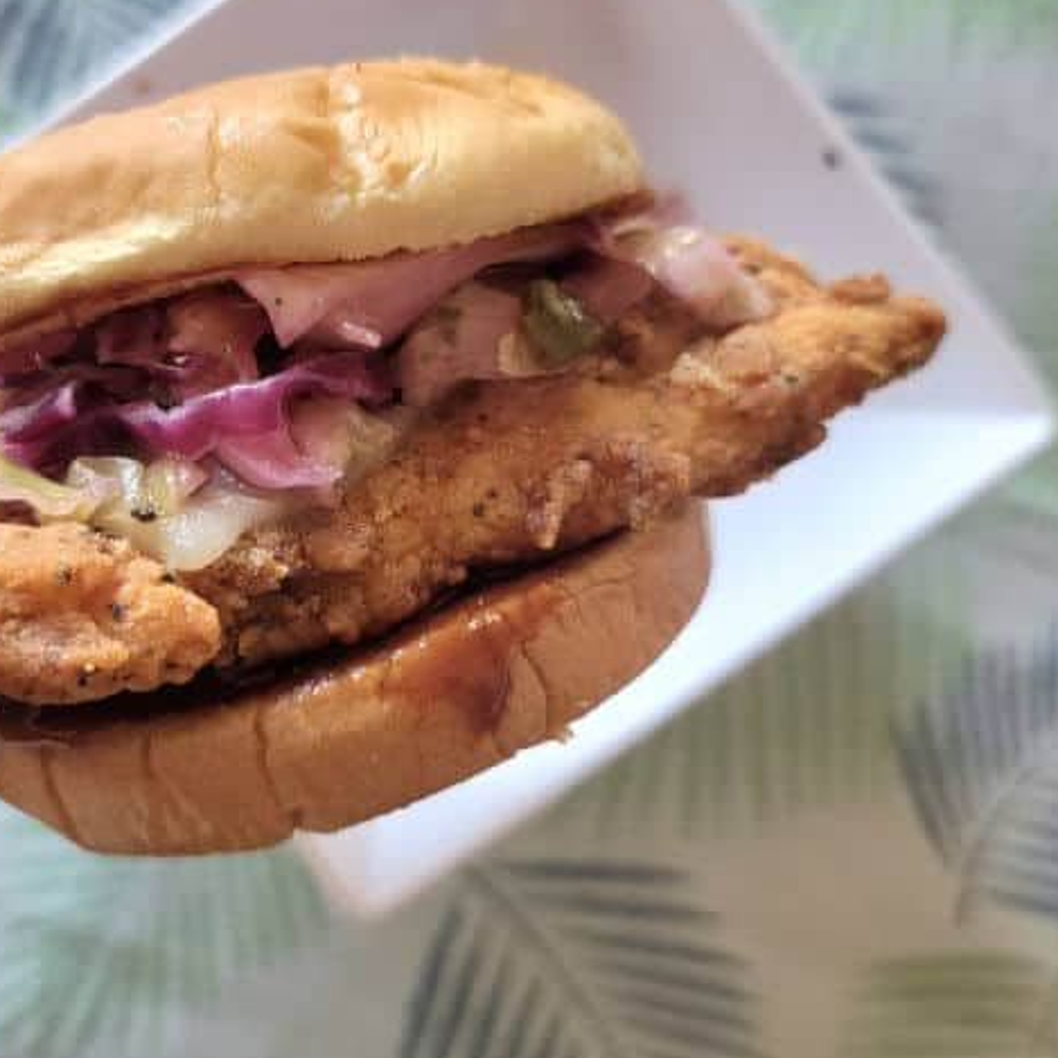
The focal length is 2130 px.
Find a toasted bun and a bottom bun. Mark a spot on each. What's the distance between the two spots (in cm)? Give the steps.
Toasted bun: pixel (226, 201), depth ≈ 27.1 cm
Bottom bun: pixel (359, 711), depth ≈ 28.4 cm
Difference across the image ≈ 6.8 cm
Depth difference = 28.4 − 27.1 = 1.3 cm
Straight-line distance = √(difference across the image² + depth difference²) = √(6.8² + 1.3²) = 6.9 cm
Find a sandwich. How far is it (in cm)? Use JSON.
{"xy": [278, 447], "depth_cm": 28.8}
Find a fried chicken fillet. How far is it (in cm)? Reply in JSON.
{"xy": [366, 535], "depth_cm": 29.1}
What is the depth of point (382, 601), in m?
0.291
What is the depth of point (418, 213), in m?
0.274
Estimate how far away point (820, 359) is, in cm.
30.9
